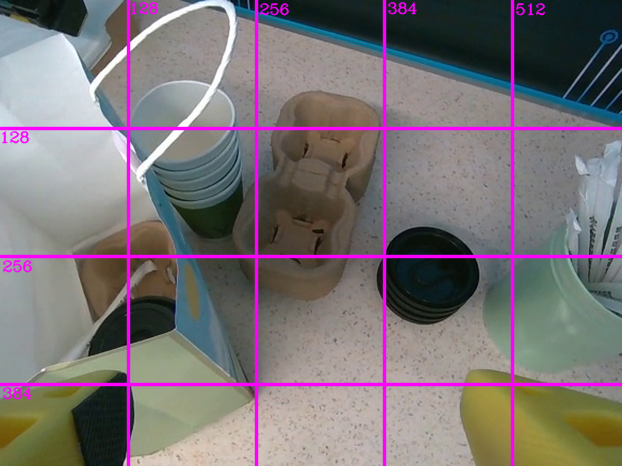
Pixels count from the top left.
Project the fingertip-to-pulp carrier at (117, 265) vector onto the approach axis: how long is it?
Approx. 31.9 cm.
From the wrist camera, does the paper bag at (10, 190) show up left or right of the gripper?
Left, no doubt.
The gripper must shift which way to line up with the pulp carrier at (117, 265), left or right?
left
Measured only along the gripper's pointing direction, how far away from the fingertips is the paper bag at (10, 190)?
Roughly 23.8 cm ahead of the tips.
